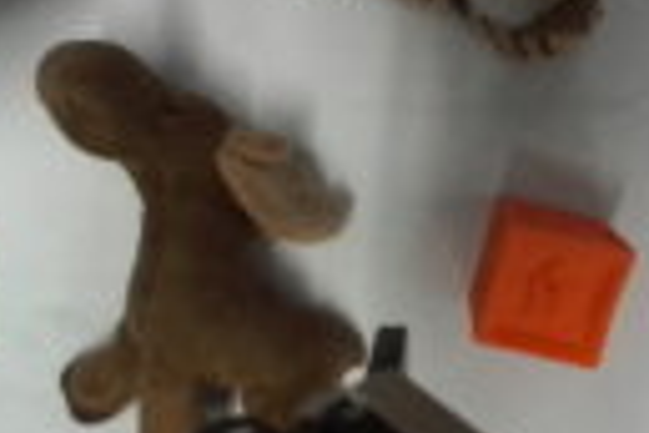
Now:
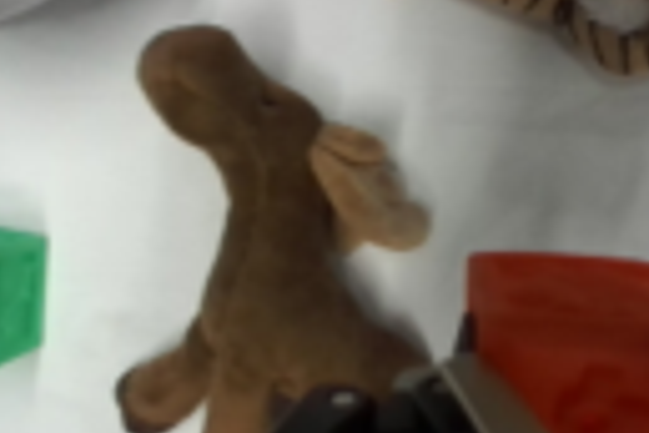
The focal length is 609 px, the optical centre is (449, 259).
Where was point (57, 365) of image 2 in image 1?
[4, 359]
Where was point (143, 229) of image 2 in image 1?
[71, 227]
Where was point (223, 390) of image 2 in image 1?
[150, 387]
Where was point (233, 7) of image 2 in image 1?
[136, 4]
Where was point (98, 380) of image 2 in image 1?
[44, 370]
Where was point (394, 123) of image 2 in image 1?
[308, 113]
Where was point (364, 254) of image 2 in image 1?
[282, 246]
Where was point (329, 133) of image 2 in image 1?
[234, 136]
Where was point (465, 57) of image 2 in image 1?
[373, 45]
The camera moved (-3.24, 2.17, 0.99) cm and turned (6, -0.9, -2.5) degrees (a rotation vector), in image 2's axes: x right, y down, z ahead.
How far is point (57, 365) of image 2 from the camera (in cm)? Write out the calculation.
Same point in image 1: (4, 359)
Lens distortion: small
With the camera's turn undone = (4, 359) rotated by (-6, 0.9, 2.5) degrees = (4, 405)
Shift in x = 4 - 57 = -53 px
Pixels from centre = 4 - 449 = -445 px
Depth = (focal length × move right - pixels from centre × move ahead) / shift = (609 × (-3.24) - (-445) × 0.99) / (-53) = (-1973.16 - (-440.55)) / (-53) = -1532.61 / (-53) = 28.9 cm
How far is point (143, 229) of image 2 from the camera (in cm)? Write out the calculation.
Same point in image 1: (71, 227)
Lens distortion: small
With the camera's turn undone = (71, 227) rotated by (-6, 0.9, 2.5) degrees = (85, 275)
Shift in x = 85 - 143 = -58 px
Pixels from centre = 85 - 449 = -364 px
Depth = (focal length × move right - pixels from centre × move ahead) / shift = (609 × (-3.24) - (-364) × 0.99) / (-58) = (-1973.16 - (-360.36)) / (-58) = -1612.8 / (-58) = 27.8 cm
